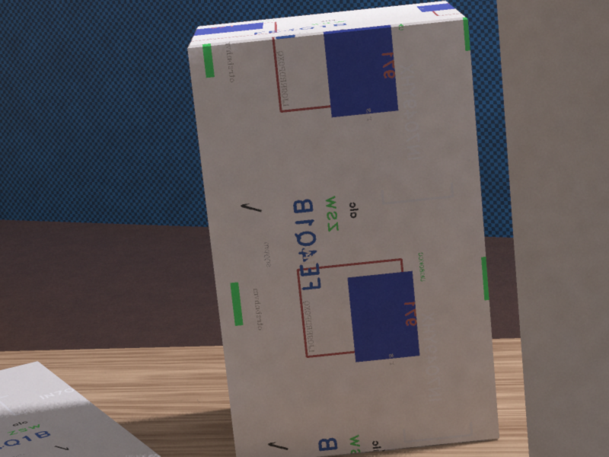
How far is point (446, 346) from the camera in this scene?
0.57m

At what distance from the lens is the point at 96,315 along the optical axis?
3495 millimetres

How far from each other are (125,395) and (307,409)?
0.12 meters

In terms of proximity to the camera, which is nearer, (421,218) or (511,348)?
(421,218)

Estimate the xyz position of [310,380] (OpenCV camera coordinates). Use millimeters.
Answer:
(2, 57, 568)

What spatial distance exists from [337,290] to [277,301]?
0.074ft

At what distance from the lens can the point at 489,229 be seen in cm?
382.2

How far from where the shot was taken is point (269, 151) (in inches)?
21.56

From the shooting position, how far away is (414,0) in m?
3.76

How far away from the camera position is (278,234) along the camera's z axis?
55.5cm

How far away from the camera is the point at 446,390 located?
1.870ft

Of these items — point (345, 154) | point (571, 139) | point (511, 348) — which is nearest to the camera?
point (571, 139)

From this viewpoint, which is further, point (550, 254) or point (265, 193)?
point (265, 193)

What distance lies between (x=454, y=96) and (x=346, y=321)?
0.301 ft

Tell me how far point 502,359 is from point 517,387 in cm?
3.6

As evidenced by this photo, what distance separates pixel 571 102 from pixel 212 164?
0.681 feet

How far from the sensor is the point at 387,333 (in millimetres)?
564

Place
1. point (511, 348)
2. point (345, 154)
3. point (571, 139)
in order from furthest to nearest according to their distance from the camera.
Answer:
point (511, 348), point (345, 154), point (571, 139)

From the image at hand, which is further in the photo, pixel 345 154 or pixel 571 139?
pixel 345 154

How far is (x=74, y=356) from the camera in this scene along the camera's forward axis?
73.1 centimetres

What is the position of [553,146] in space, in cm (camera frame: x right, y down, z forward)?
(6.1, -2.0, 37.6)

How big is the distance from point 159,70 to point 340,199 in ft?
12.09

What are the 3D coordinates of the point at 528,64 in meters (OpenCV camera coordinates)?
(0.056, -0.041, 0.380)
